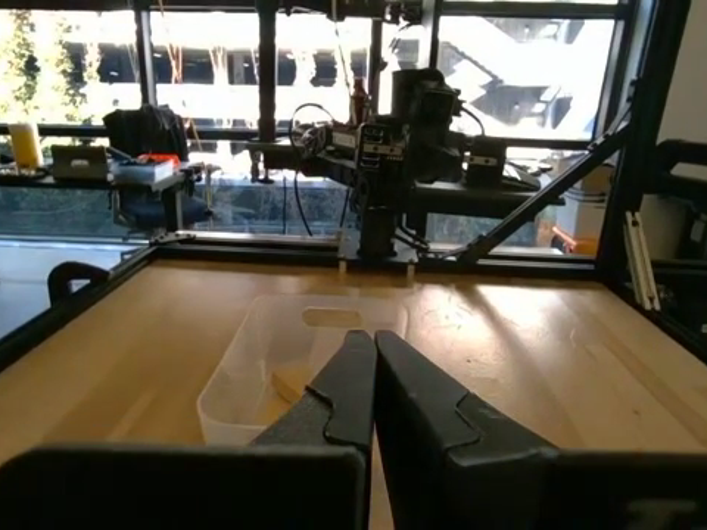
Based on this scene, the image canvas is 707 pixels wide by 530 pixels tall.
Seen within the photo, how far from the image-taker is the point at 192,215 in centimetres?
215.8

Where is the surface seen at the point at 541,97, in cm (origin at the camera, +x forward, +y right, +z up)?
(313.7, 120.7, 107.7)

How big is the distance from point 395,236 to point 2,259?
3555 millimetres

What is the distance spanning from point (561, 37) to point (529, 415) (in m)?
3.250

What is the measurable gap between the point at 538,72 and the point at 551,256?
2.721 m

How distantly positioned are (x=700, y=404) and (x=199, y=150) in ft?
9.815

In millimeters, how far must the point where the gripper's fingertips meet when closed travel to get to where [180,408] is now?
343

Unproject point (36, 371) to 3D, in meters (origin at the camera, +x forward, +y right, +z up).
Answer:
(0.438, -0.305, -0.103)

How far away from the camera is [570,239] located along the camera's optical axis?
295.7cm

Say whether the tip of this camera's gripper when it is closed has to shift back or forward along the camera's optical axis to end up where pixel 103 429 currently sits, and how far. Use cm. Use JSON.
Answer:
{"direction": "forward", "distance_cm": 25.6}

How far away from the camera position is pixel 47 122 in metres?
2.985

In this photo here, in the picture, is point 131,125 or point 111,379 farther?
point 131,125

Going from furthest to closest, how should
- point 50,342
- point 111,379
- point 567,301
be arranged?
point 567,301 → point 50,342 → point 111,379

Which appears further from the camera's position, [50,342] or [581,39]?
[581,39]

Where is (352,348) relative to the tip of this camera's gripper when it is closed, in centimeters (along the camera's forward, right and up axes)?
(-1.6, -0.5, 0.4)

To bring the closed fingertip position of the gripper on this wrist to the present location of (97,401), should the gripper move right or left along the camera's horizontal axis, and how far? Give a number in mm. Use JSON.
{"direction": "left", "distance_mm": 227}

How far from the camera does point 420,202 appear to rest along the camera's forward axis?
42.11 inches

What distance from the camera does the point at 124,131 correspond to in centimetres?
227.6

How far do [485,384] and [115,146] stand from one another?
2.369m

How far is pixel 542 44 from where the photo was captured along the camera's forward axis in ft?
10.002

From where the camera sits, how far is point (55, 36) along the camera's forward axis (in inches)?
111.15

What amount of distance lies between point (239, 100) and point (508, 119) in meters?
1.744

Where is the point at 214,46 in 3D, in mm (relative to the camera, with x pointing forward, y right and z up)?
(2844, -843, 1321)

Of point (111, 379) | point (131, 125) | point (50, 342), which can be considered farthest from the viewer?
point (131, 125)

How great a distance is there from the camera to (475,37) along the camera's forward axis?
9.989ft

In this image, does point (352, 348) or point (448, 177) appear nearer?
point (352, 348)

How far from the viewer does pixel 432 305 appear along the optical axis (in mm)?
643
